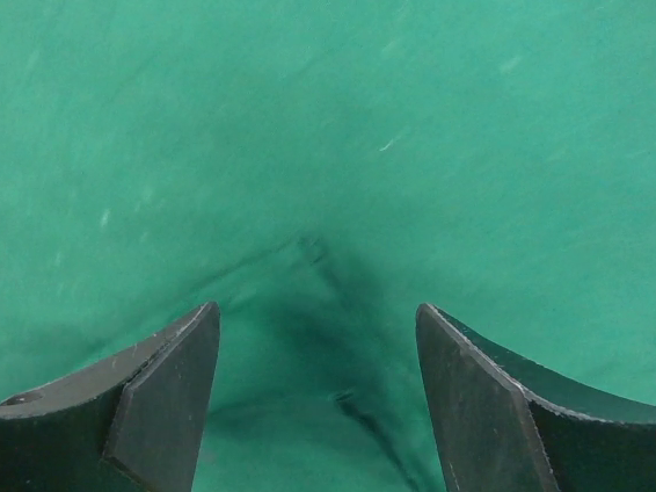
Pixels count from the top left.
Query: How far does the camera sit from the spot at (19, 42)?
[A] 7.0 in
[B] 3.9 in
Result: A
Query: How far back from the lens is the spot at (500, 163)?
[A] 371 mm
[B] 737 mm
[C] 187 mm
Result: C
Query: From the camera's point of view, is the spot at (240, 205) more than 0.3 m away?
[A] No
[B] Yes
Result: A
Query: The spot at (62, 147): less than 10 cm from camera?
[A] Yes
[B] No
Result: B
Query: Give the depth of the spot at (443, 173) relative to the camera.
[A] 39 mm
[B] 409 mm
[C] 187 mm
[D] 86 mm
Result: C
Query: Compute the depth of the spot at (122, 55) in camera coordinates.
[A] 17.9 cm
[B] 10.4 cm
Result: A
